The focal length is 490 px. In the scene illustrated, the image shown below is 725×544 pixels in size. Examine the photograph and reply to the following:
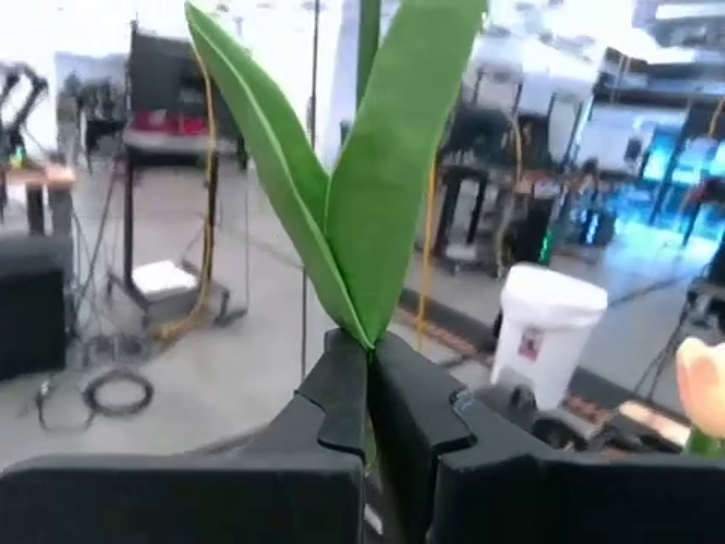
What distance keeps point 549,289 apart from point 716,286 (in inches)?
43.76

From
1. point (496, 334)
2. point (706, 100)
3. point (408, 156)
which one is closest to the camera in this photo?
point (408, 156)

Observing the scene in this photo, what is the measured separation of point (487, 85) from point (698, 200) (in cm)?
223.0

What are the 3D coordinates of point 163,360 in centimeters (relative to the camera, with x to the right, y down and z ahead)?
(-97.2, 43.2, 231.0)

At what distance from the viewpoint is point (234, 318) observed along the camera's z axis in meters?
2.85

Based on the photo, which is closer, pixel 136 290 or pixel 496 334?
pixel 136 290

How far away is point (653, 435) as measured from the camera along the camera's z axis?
29.09 inches

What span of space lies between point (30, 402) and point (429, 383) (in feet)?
7.43

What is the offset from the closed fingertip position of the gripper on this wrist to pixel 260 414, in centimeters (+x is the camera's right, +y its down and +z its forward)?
(-43.7, 58.8, 193.9)

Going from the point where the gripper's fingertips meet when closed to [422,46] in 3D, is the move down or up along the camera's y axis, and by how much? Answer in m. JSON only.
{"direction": "up", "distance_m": 0.062}

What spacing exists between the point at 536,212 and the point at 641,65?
8.643ft

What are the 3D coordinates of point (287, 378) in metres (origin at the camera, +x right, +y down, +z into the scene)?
(-0.369, 0.520, 2.367)

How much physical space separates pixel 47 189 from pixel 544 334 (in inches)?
91.94

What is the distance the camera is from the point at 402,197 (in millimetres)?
97

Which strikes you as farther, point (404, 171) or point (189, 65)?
point (189, 65)

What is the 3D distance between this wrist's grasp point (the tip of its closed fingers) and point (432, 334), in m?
3.05

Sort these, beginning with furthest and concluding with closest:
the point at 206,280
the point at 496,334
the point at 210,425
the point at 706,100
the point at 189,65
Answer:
the point at 706,100, the point at 496,334, the point at 206,280, the point at 189,65, the point at 210,425

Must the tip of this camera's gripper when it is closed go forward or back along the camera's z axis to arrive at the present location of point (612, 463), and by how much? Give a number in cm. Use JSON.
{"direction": "back", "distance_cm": 7.3}

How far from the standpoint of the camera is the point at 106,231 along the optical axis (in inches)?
130.53

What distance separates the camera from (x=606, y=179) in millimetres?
5004

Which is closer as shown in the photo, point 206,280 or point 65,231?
point 65,231

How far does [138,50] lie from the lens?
2.29 m

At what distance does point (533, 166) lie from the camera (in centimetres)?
455.4

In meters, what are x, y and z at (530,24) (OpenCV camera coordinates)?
(1.596, -2.359, 4.813)

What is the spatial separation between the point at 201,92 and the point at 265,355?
1412 millimetres

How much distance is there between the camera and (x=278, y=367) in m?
2.44

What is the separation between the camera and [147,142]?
7.776 ft
